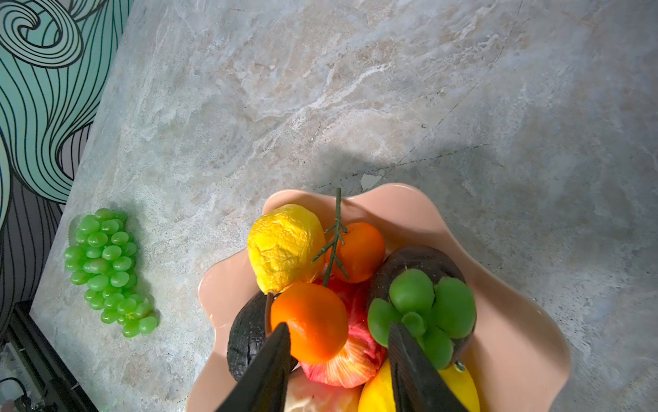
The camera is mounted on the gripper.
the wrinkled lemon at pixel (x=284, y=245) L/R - left
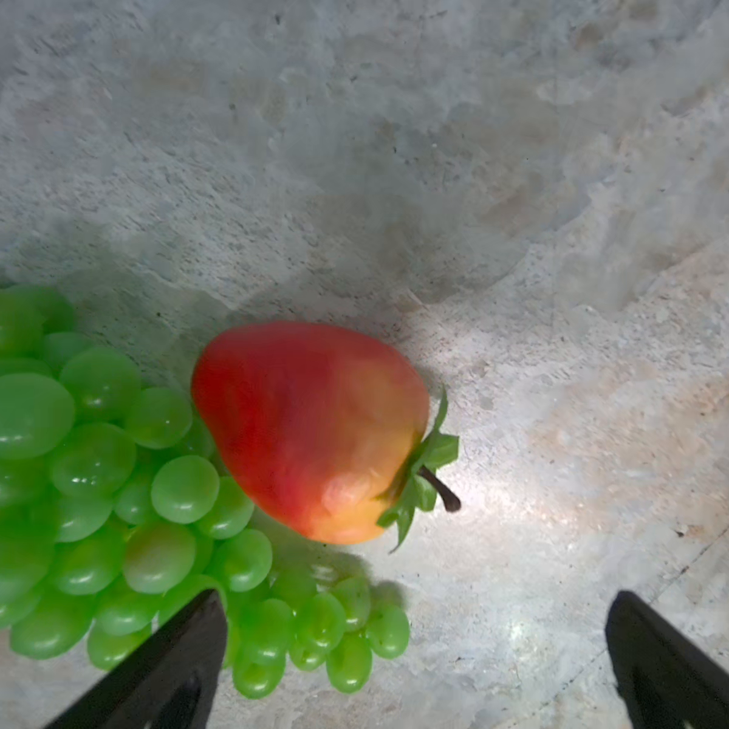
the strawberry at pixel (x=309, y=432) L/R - left
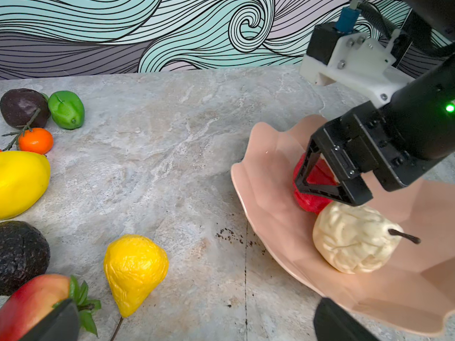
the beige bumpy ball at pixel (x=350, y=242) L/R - right
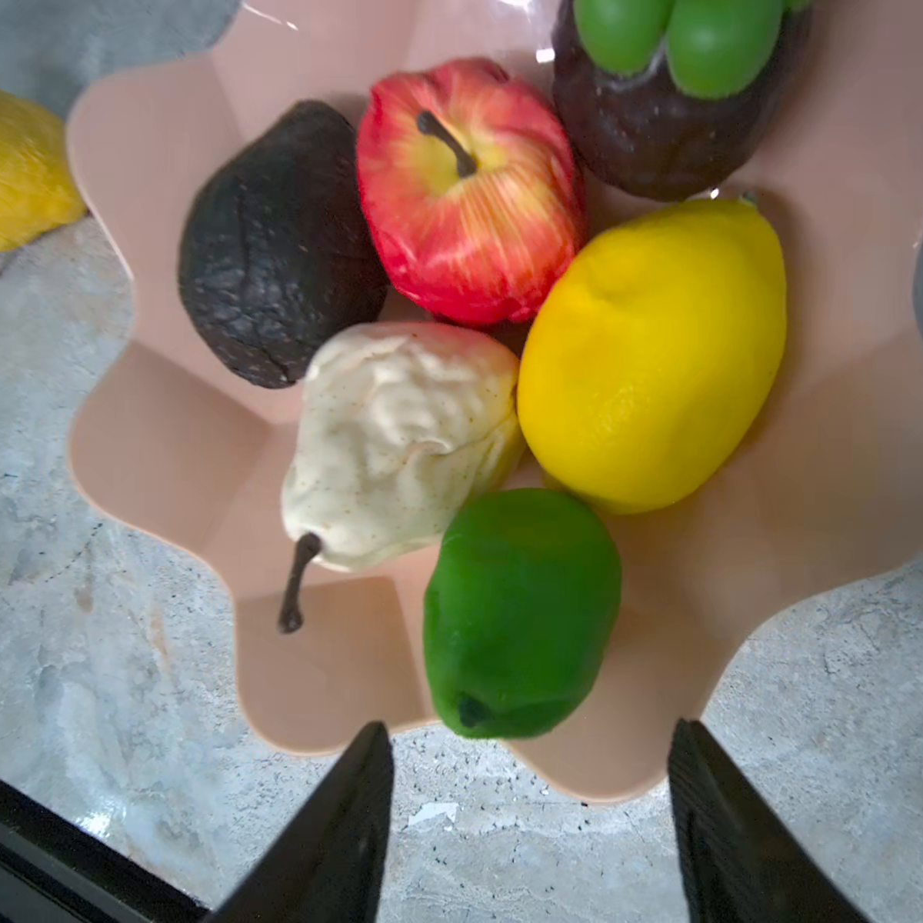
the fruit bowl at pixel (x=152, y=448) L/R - left
